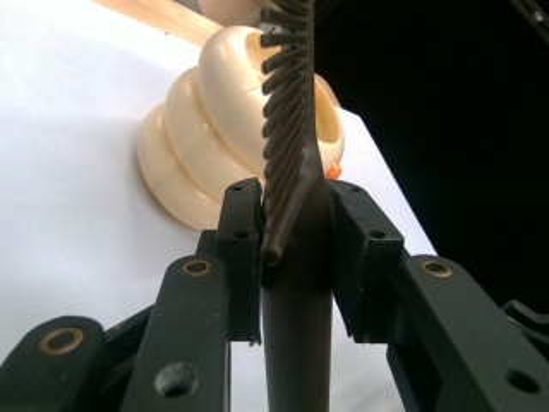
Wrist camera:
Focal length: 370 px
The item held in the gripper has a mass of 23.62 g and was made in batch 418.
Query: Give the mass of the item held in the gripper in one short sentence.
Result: The held item has a mass of 23.62 g.
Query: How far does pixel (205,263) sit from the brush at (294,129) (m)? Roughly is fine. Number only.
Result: 0.04
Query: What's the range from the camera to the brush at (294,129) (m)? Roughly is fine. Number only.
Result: 0.09
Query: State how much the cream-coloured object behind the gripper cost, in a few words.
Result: Can't tell from the photo.
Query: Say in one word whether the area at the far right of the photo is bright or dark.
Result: Dark
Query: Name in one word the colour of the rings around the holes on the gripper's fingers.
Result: Brass
